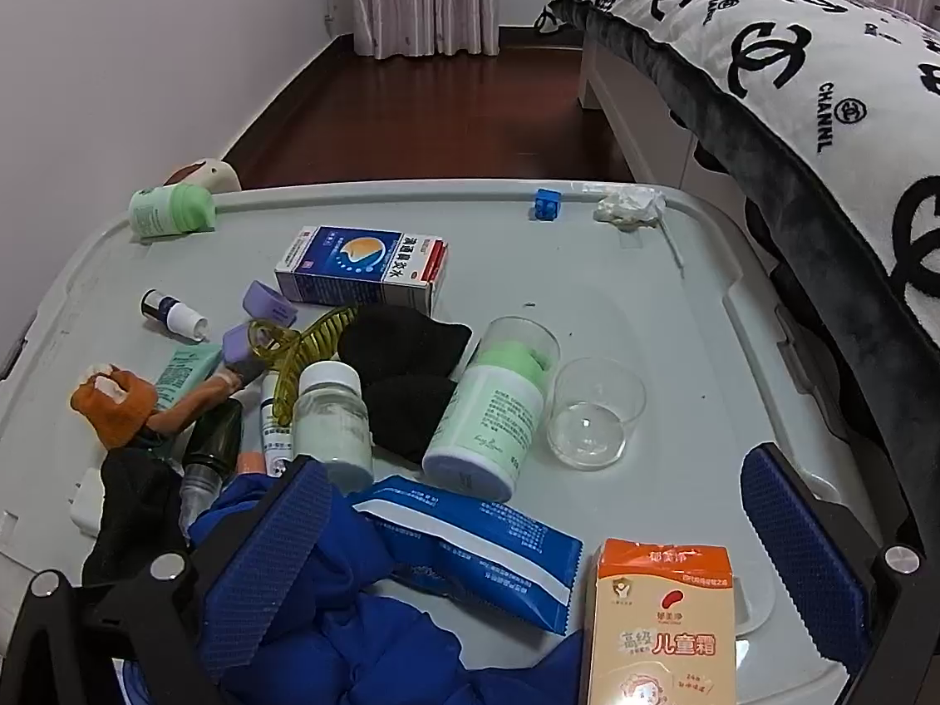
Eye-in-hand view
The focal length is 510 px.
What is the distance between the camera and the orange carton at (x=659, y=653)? 0.172 metres
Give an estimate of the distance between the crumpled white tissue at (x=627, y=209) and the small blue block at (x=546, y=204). 0.067 metres
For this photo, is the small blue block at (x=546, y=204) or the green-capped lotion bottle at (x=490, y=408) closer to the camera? the green-capped lotion bottle
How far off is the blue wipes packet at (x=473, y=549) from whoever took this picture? 0.198 metres
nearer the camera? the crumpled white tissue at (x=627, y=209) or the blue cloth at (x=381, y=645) the blue cloth
